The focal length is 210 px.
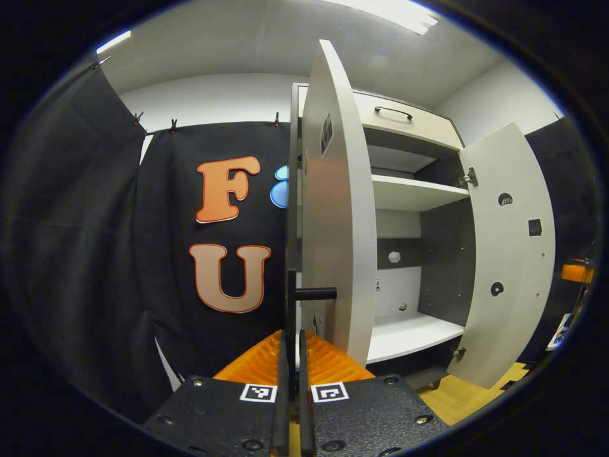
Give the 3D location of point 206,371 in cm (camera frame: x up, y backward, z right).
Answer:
(-79.2, -66.3, -46.5)

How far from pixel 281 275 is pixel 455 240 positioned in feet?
2.18

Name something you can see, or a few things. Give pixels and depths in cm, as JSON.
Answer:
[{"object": "shoe cabinet", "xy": [416, 191], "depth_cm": 45.1}, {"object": "black handle", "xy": [298, 296], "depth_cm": 11.6}]

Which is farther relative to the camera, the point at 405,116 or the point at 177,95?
the point at 177,95

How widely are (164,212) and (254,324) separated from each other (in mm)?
663

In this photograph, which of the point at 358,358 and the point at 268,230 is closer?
the point at 358,358

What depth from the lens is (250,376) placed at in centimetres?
7.1

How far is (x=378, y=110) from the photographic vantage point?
0.43 metres

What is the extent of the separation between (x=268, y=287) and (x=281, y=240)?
0.740ft

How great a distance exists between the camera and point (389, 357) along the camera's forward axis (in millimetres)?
360

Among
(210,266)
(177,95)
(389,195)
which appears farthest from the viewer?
(177,95)

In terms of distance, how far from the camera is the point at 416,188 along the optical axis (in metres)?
0.43

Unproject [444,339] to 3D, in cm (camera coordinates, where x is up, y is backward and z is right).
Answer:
(-33.6, -37.3, 38.7)

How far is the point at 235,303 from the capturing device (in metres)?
0.74

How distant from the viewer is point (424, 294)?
68.9 cm

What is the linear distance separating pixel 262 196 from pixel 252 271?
1.147 ft

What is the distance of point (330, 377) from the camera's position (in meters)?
0.07

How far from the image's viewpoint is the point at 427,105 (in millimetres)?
1565
